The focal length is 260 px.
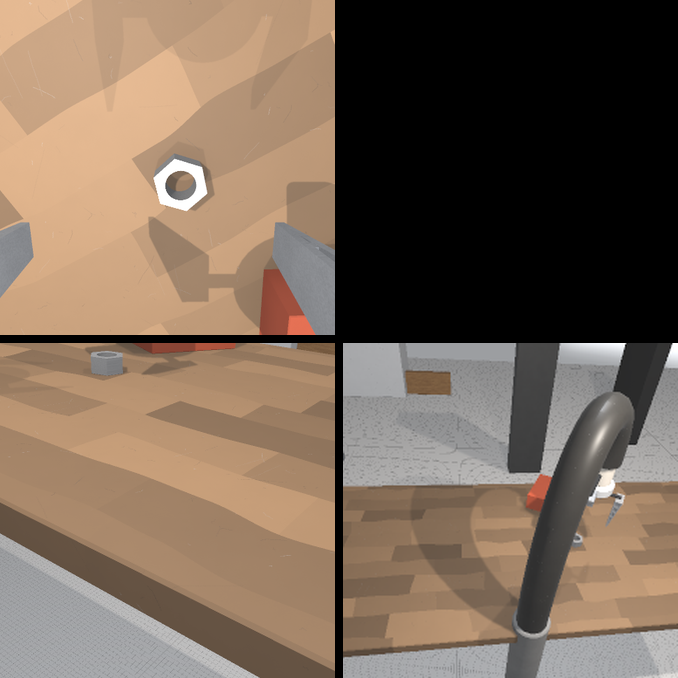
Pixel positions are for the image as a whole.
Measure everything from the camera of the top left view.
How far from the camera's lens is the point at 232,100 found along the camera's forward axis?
0.203 m

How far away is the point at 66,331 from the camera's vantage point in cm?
26.5

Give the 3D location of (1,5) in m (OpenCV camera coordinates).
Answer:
(-0.120, -0.117, 0.187)

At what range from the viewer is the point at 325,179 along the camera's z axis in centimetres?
22.0

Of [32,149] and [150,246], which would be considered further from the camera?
[150,246]

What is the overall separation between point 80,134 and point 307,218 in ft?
0.697

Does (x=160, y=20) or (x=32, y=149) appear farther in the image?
(x=32, y=149)

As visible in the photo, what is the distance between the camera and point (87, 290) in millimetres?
252

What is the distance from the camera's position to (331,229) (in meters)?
0.233

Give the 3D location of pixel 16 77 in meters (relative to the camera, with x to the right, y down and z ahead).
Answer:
(-0.116, -0.070, 0.200)

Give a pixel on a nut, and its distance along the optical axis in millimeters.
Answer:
(183, 196), 211 millimeters

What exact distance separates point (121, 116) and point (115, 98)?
0.014 m

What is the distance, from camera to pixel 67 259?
243mm

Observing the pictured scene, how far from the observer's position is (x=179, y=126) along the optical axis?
0.209 meters

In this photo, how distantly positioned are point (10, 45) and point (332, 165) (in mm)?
274

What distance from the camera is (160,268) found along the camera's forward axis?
24.5 centimetres

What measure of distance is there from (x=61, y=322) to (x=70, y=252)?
0.267 ft
